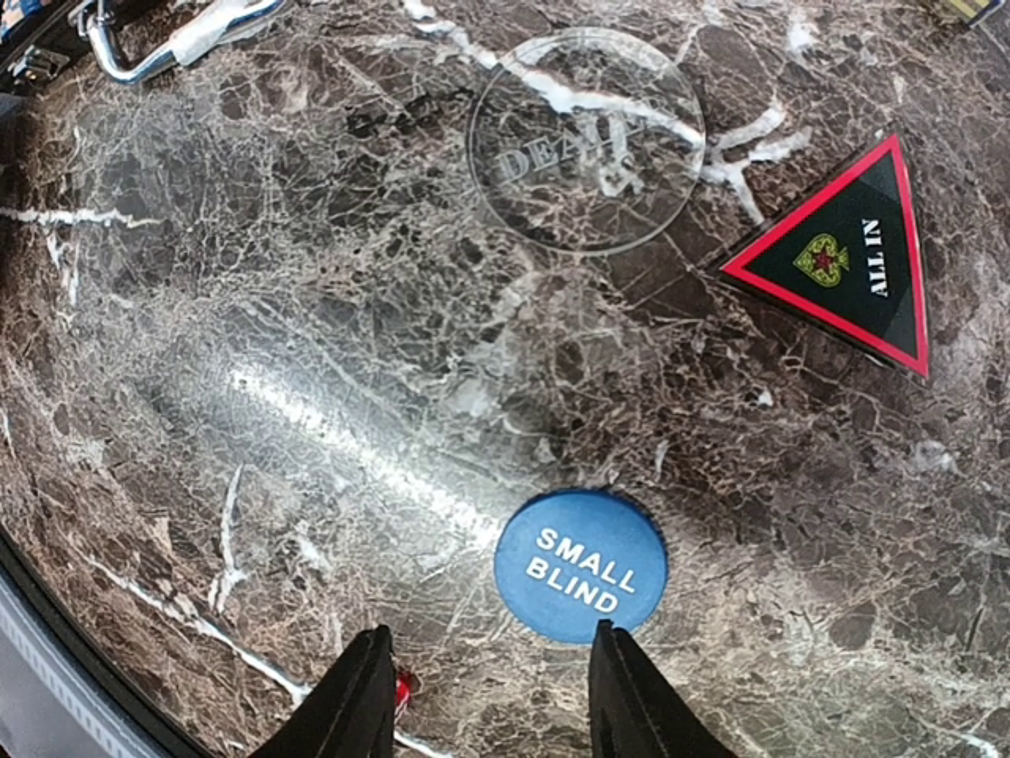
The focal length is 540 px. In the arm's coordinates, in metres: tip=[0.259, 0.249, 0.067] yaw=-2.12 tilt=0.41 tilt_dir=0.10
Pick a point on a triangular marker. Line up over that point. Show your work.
Triangular marker: pixel (840, 259)
Where the gripper would land: (541, 546)
Offset right in the image ~ 0.073 m
Offset up in the image ~ 0.078 m
Image right, in the arm's axes = (cos(yaw), sin(yaw)) = (cos(-2.12), sin(-2.12)) = (-0.522, -0.853)
Image up, in the arm's axes = (-sin(yaw), cos(yaw)) = (0.853, -0.522)
Move = offset right * image right + offset up * image up = 0.073 * (-0.522, -0.853) + 0.078 * (0.853, -0.522) = (0.028, -0.103) m
New position = tip + move = (0.259, 0.249) + (0.028, -0.103) = (0.287, 0.146) m
Distance to move = sqrt(0.028**2 + (-0.103)**2) = 0.107 m
Lined up to begin with (within 0.02 m)? 0.107 >= 0.02, so no
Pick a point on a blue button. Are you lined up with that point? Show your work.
Blue button: pixel (579, 559)
Where the gripper would land: (541, 546)
Offset right in the image ~ 0.011 m
Offset up in the image ~ -0.003 m
Image right, in the arm's axes = (cos(yaw), sin(yaw)) = (cos(-2.12), sin(-2.12)) = (-0.522, -0.853)
Image up, in the arm's axes = (-sin(yaw), cos(yaw)) = (0.853, -0.522)
Move = offset right * image right + offset up * image up = 0.011 * (-0.522, -0.853) + (-0.003) * (0.853, -0.522) = (-0.008, -0.008) m
New position = tip + move = (0.259, 0.249) + (-0.008, -0.008) = (0.251, 0.241) m
Distance to move = sqrt((-0.008)**2 + (-0.008)**2) = 0.011 m
Lined up (within 0.02 m)? 0.011 < 0.02, so yes
